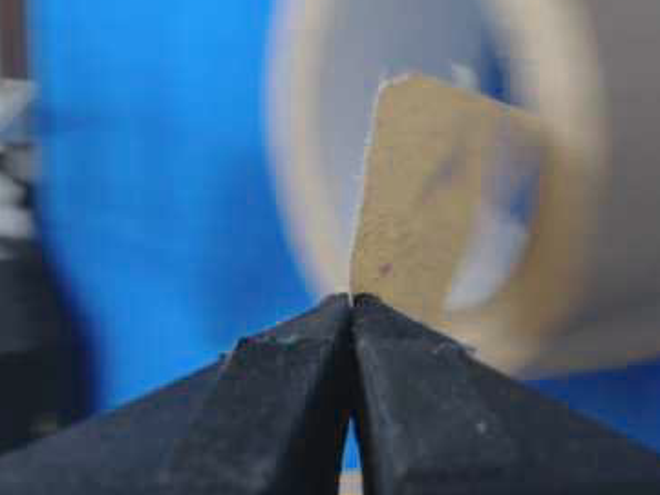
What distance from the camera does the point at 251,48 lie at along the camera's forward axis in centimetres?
38.7

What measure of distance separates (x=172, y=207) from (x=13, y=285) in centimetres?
16.6

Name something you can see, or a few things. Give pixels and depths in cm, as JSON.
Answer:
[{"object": "tape roll", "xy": [637, 90], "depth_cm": 19.9}]

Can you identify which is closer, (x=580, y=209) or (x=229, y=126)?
(x=580, y=209)

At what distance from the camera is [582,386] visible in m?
0.26

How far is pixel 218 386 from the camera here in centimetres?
10.1

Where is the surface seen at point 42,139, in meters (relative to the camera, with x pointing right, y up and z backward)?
(-0.145, 0.055, -0.592)

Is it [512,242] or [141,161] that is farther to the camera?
[141,161]

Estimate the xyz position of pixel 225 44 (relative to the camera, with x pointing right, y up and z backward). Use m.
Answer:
(-0.036, 0.070, -0.404)

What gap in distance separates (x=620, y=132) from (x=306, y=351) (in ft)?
0.33

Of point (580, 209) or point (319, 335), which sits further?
point (580, 209)

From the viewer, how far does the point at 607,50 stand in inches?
7.74

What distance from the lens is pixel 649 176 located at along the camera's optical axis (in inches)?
7.88

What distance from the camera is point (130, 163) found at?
491mm

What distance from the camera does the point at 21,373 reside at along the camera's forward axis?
0.57 meters

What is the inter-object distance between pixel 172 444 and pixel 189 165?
0.36 meters

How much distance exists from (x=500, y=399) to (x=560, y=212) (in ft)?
0.34

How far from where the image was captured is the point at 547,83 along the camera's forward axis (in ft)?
0.63
